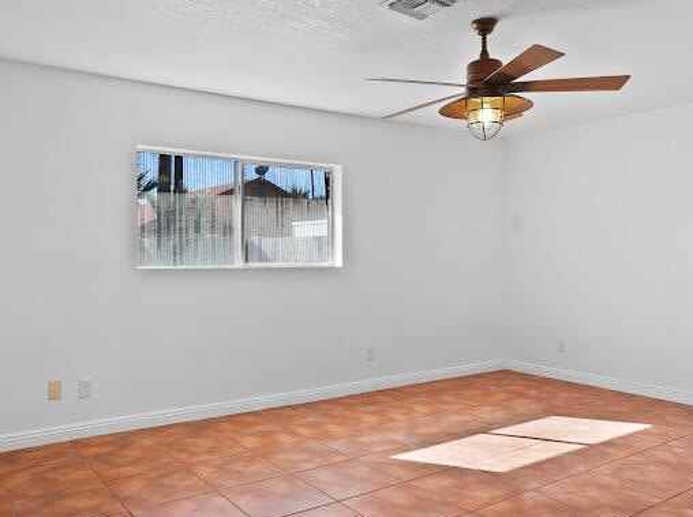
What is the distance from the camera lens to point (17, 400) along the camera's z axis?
3.51m

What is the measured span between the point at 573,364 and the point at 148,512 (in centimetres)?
416

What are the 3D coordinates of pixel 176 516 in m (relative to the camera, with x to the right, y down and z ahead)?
(-0.77, 1.17, 2.60)

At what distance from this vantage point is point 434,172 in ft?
18.3

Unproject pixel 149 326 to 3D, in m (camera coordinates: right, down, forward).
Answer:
(-1.36, 0.47, 4.00)

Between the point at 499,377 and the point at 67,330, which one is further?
the point at 499,377

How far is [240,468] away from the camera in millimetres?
3217

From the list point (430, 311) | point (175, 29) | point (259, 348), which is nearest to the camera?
point (175, 29)

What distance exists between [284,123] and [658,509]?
352cm

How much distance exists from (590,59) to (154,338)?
11.0 feet

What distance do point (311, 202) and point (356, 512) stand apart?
2.78 meters

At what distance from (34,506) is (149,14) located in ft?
7.94

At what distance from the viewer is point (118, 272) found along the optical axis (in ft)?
12.8

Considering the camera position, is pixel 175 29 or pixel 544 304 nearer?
pixel 175 29

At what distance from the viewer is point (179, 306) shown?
13.6ft

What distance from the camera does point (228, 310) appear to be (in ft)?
14.2

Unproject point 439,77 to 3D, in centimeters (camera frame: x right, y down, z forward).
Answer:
(62, -120, 392)

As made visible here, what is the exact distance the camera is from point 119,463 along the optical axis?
3288 mm

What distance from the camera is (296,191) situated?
4.79m

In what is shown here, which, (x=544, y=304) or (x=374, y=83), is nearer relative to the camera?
(x=374, y=83)

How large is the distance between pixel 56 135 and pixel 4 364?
1446 mm

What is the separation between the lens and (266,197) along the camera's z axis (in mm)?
4626

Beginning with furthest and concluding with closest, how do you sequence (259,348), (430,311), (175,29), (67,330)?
(430,311), (259,348), (67,330), (175,29)
